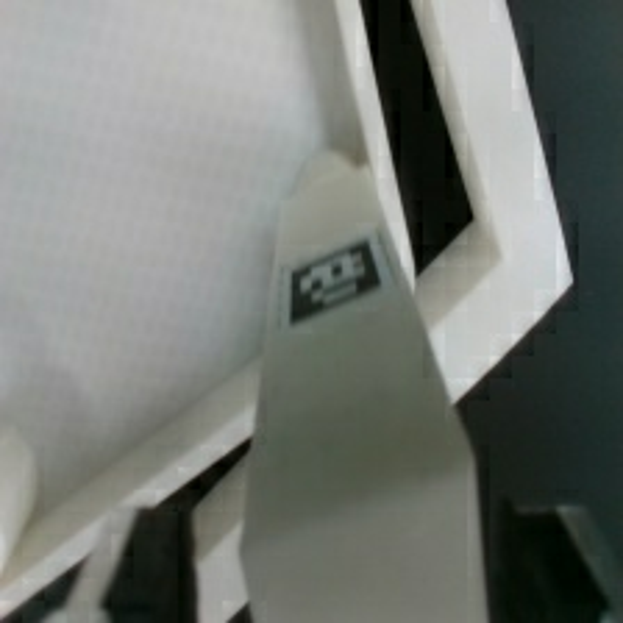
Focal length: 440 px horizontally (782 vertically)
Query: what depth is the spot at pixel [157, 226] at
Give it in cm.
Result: 17.8
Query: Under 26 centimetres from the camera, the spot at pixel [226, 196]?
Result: Yes
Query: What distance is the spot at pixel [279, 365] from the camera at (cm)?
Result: 9.8
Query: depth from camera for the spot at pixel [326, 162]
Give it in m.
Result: 0.171
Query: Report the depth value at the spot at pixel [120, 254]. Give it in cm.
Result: 18.0
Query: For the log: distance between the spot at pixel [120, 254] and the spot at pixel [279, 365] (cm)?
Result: 11.1
